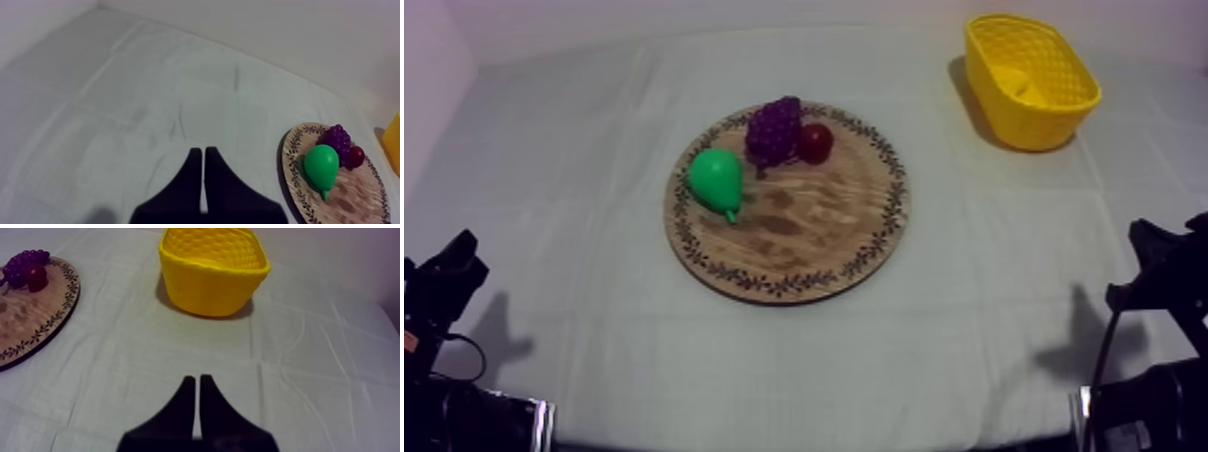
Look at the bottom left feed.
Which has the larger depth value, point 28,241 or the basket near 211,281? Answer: Point 28,241 is the more distant one.
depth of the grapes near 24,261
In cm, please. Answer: Roughly 32.5 cm.
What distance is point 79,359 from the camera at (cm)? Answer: It's roughly 28.4 cm from the lens.
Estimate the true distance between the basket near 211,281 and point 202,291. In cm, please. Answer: roughly 2.4 cm
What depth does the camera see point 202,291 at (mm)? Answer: It's 342 mm away.
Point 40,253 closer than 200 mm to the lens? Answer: No
